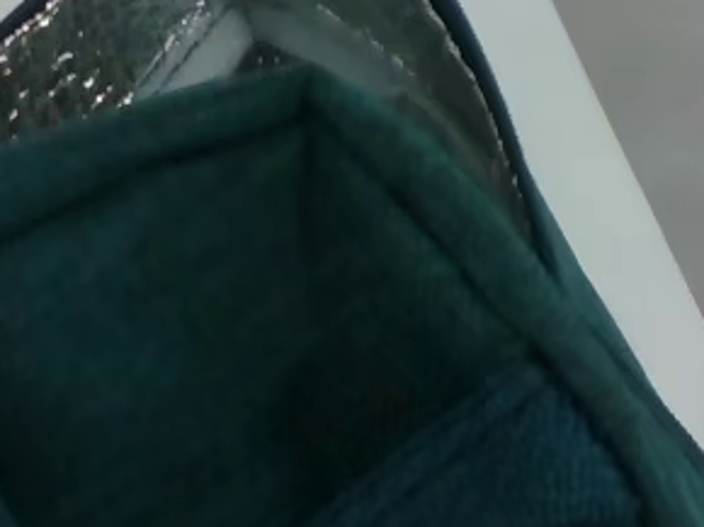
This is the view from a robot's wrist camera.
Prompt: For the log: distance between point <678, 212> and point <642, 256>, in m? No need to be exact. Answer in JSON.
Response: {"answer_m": 0.9}

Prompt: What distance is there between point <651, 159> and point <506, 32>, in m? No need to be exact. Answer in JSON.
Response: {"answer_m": 1.0}

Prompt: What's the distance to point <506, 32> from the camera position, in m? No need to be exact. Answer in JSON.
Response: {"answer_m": 0.8}

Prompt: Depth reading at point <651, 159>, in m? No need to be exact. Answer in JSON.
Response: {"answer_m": 1.7}

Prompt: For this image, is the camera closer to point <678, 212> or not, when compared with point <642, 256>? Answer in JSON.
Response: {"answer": false}

